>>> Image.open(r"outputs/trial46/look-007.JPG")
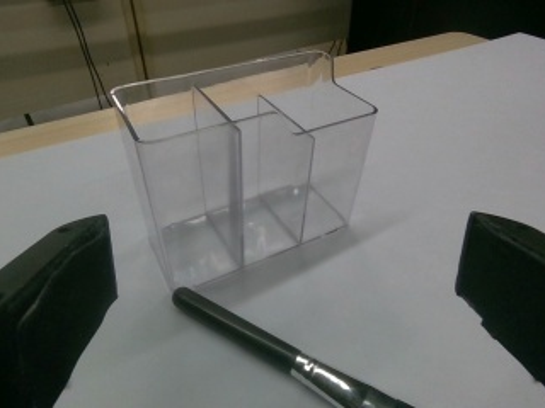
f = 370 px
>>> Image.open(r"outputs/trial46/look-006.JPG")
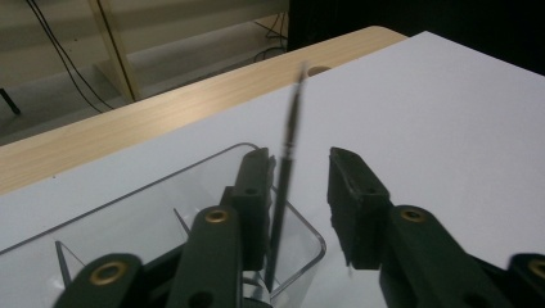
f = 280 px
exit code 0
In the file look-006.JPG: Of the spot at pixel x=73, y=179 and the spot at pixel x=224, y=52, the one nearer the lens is the spot at pixel x=73, y=179.
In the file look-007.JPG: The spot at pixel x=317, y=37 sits 177.8cm from the camera.
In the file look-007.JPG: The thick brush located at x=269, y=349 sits 17.6cm from the camera.
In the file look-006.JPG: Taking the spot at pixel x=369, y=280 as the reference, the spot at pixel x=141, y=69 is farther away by 140.3cm.
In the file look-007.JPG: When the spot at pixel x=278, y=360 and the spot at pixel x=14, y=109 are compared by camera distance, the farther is the spot at pixel x=14, y=109.
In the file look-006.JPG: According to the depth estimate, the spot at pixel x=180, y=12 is 128.9cm from the camera.
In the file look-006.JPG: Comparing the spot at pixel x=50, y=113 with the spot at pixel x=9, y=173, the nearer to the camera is the spot at pixel x=9, y=173.
